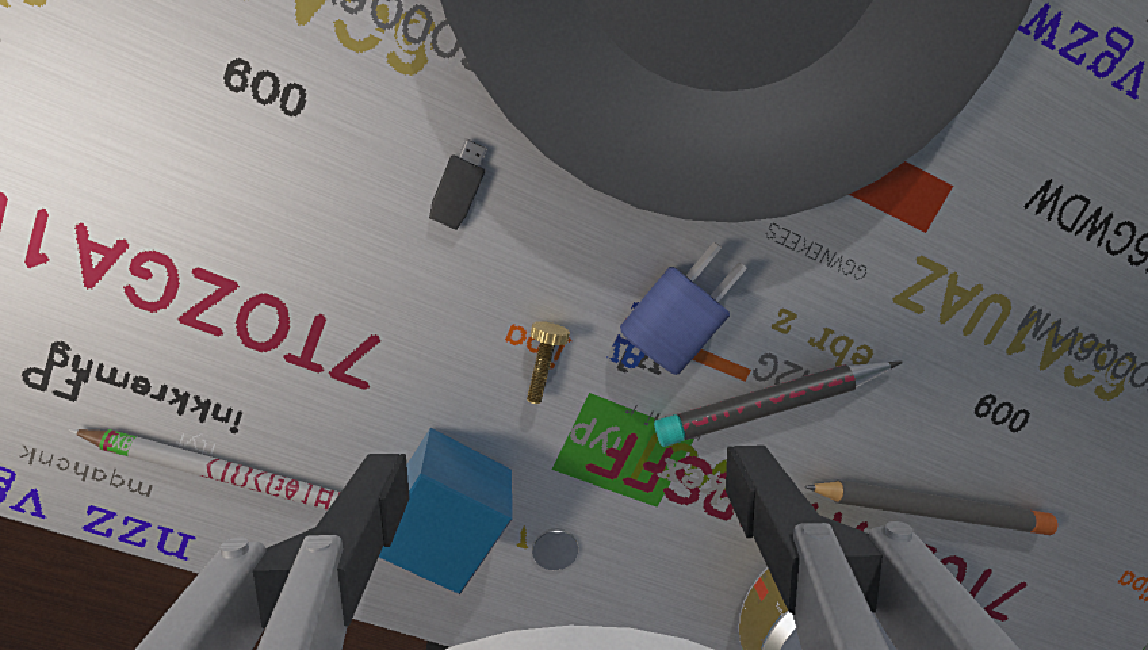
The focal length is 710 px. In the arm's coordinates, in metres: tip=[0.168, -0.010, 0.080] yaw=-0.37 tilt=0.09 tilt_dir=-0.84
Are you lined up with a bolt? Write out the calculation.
Bolt: pixel (544, 355)
Spot straight below the gripper: (545, 342)
Offset right in the image: about -0.001 m
Offset up in the image: about -0.007 m
Image right, in the arm's axes = (cos(yaw), sin(yaw)) = (cos(-0.37), sin(-0.37)) = (0.932, -0.362)
Image up, in the arm's axes = (-sin(yaw), cos(yaw)) = (0.362, 0.932)
Move = offset right * image right + offset up * image up = -0.001 * (0.932, -0.362) + (-0.007) * (0.362, 0.932) = (-0.003, -0.006) m
New position = tip + move = (0.168, -0.010) + (-0.003, -0.006) = (0.165, -0.016) m
Length of the move = sqrt((-0.003)^2 + (-0.006)^2) = 0.007 m
Lined up (within 0.02 m)? 0.007 < 0.02, so yes
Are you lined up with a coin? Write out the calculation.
Coin: pixel (555, 549)
Spot straight below the gripper: (545, 342)
Offset right in the image: about 0.002 m
Offset up in the image: about -0.097 m
Image right, in the arm's axes = (cos(yaw), sin(yaw)) = (cos(-0.37), sin(-0.37)) = (0.932, -0.362)
Image up, in the arm's axes = (-sin(yaw), cos(yaw)) = (0.362, 0.932)
Move = offset right * image right + offset up * image up = 0.002 * (0.932, -0.362) + (-0.097) * (0.362, 0.932) = (-0.033, -0.091) m
New position = tip + move = (0.168, -0.010) + (-0.033, -0.091) = (0.135, -0.101) m
Length of the move = sqrt((-0.033)^2 + (-0.091)^2) = 0.097 m
Lined up (within 0.02 m)? 0.097 >= 0.02, so no
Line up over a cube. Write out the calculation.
Cube: pixel (451, 512)
Spot straight below the gripper: (545, 342)
Offset right in the image: about -0.036 m
Offset up in the image: about -0.053 m
Image right, in the arm's axes = (cos(yaw), sin(yaw)) = (cos(-0.37), sin(-0.37)) = (0.932, -0.362)
Image up, in the arm's axes = (-sin(yaw), cos(yaw)) = (0.362, 0.932)
Move = offset right * image right + offset up * image up = -0.036 * (0.932, -0.362) + (-0.053) * (0.362, 0.932) = (-0.053, -0.036) m
New position = tip + move = (0.168, -0.010) + (-0.053, -0.036) = (0.115, -0.046) m
Length of the move = sqrt((-0.053)^2 + (-0.036)^2) = 0.064 m
Lined up before moving (within 0.02 m)? 0.064 >= 0.02, so no
